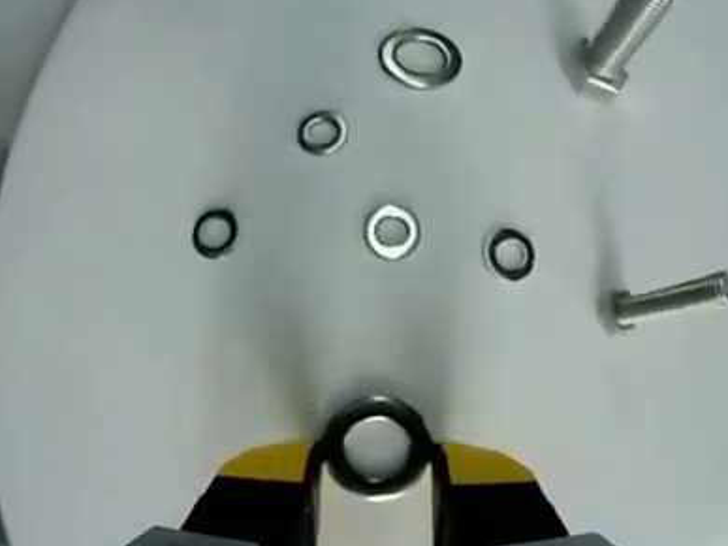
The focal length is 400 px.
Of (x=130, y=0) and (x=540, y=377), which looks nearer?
(x=540, y=377)

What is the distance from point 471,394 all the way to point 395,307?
39mm

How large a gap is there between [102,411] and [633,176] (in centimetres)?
24.0

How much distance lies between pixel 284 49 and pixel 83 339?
15.0 cm

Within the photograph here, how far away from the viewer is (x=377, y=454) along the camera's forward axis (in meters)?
0.122

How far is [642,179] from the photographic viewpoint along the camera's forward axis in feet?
0.467

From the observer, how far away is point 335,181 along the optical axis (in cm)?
14.2

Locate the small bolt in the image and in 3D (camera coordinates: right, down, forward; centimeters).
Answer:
(676, 296), at (9.4, 0.7, 9.4)

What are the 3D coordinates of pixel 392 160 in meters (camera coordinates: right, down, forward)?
(0.010, -0.041, 0.143)

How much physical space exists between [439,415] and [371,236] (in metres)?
0.065

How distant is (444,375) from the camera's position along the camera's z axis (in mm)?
127

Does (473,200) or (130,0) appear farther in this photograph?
(130,0)

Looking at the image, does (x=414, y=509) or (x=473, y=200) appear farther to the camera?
(x=473, y=200)

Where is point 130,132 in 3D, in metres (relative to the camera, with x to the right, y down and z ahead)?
(-0.104, -0.063, 0.149)

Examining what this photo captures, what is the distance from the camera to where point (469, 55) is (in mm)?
155

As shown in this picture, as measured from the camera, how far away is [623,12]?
10.8 cm

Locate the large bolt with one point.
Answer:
(623, 29)

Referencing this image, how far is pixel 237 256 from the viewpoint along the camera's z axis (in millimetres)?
137

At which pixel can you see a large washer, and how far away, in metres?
(420, 57), 0.154 metres

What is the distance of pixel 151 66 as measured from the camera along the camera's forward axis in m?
0.157
